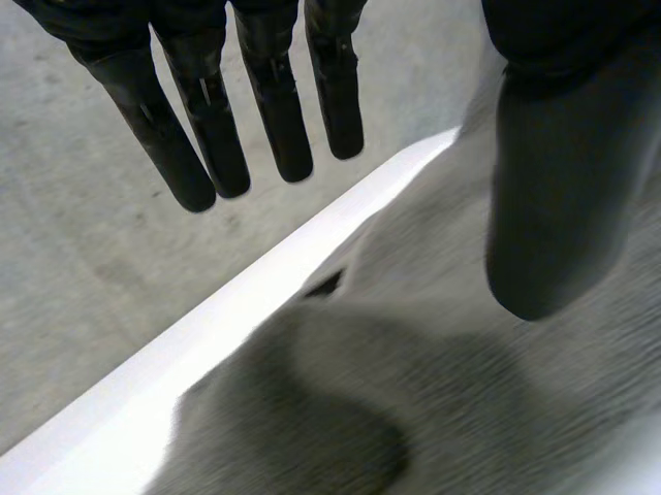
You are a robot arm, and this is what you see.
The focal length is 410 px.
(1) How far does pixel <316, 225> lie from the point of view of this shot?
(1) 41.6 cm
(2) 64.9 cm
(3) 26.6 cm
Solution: (2)
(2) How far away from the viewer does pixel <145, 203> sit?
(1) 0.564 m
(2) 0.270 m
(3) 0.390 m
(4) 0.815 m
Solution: (1)
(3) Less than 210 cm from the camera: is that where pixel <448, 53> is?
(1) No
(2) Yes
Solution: (2)
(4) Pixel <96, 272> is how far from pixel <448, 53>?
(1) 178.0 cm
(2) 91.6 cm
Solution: (2)
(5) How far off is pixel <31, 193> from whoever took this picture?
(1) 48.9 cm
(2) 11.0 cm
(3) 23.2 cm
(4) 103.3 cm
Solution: (1)
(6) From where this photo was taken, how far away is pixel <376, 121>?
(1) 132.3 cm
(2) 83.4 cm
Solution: (2)
